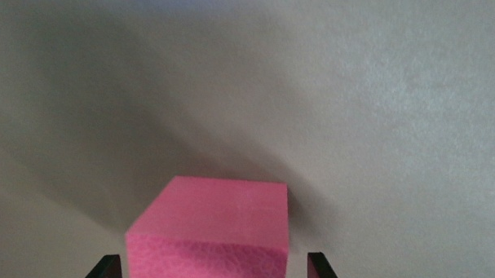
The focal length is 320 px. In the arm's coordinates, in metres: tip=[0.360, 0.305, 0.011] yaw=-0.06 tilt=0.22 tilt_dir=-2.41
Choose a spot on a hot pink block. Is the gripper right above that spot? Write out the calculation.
Hot pink block: at (209, 264)
Where the gripper would land: (215, 258)
Gap right in the image: about 0.006 m
Gap up in the image: about 0.028 m
Image right, in the arm's axes = (cos(yaw), sin(yaw)) = (cos(-0.06), sin(-0.06)) = (0.998, -0.060)
Image up, in the arm's axes = (-sin(yaw), cos(yaw)) = (0.060, 0.998)
Move = gap right * image right + gap up * image up = 0.006 * (0.998, -0.060) + 0.028 * (0.060, 0.998) = (0.008, 0.028) m
New position = tip + move = (0.360, 0.305) + (0.008, 0.028) = (0.368, 0.333) m
Distance to move = sqrt(0.008^2 + 0.028^2) = 0.029 m
Lined up (within 0.02 m)? 0.029 >= 0.02, so no
